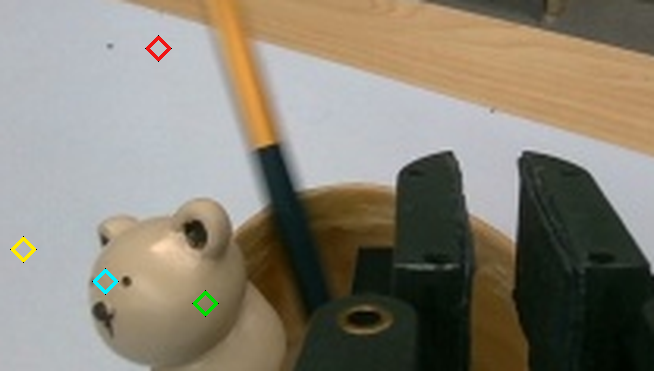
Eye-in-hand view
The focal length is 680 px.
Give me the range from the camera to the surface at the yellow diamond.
27.0cm
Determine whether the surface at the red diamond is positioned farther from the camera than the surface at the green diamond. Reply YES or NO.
YES
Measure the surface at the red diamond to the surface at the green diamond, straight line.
26.4cm
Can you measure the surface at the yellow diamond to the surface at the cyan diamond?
17.1cm
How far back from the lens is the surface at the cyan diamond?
11.7cm
